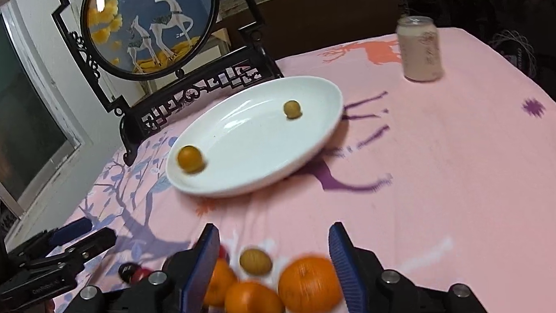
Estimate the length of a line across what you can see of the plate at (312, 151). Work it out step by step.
Physical span ≈ 23.8 cm
Edge pixels: (168, 180), (342, 96)
Apparent span = √((342 - 168)² + (180 - 96)²) = 193 px
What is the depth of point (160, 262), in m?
0.24
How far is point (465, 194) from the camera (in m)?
0.16
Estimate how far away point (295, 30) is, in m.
1.04
